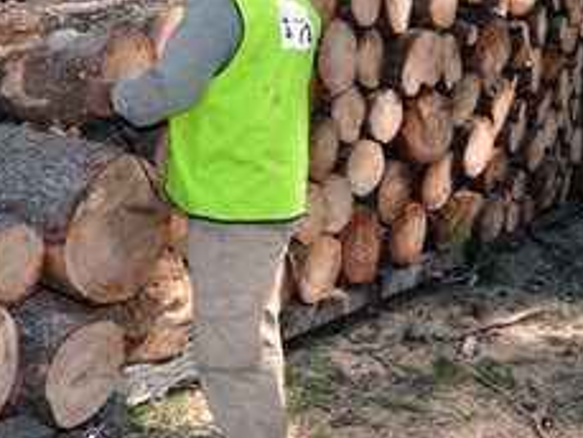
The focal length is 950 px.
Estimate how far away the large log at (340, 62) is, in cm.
473.4
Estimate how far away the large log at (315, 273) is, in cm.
484.4
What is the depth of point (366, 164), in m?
5.033
